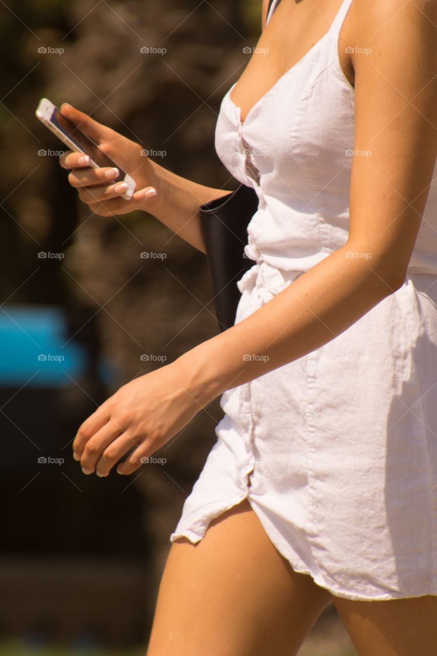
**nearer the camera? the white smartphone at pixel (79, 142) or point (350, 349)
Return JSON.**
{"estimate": "point (350, 349)"}

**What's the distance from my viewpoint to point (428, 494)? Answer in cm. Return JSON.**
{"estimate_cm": 99.9}

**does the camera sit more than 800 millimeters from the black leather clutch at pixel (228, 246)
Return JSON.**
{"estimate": true}

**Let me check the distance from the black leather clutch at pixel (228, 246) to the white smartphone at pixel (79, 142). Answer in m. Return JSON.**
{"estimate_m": 0.175}

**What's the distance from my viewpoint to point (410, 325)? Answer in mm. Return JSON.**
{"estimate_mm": 1006}

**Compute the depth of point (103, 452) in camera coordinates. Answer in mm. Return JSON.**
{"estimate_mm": 939}

